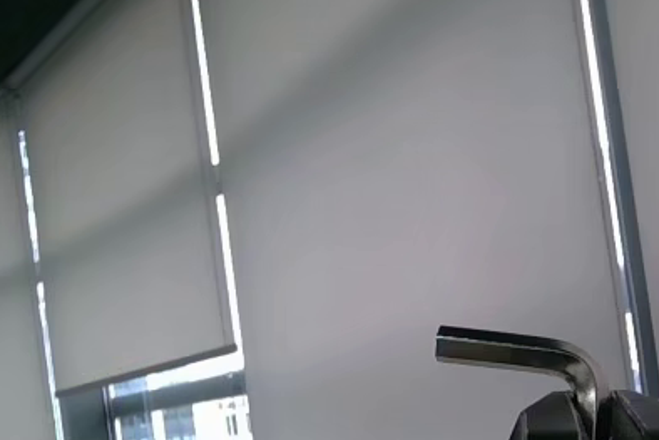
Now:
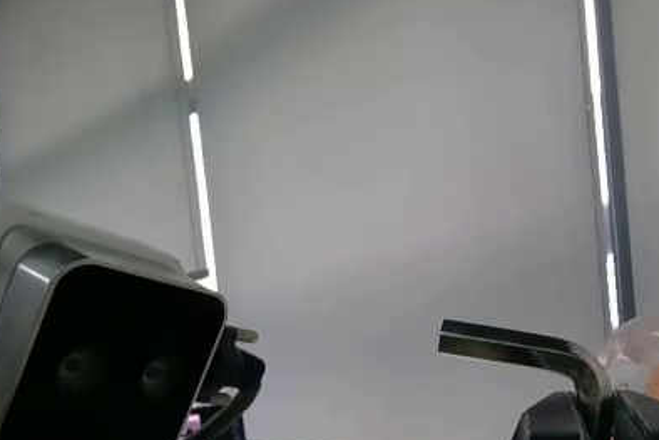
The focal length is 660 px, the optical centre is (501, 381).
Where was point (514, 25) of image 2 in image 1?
[524, 103]
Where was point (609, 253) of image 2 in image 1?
[628, 321]
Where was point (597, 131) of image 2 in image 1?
[610, 202]
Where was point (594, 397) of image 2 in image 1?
on the gripper
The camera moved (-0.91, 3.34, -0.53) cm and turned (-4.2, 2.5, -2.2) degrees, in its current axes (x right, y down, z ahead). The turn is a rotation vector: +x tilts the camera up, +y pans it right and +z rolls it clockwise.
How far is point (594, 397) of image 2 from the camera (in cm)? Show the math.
In image 1: it moves with the camera, so can't triangulate
Estimated depth ≈ 9.8 cm
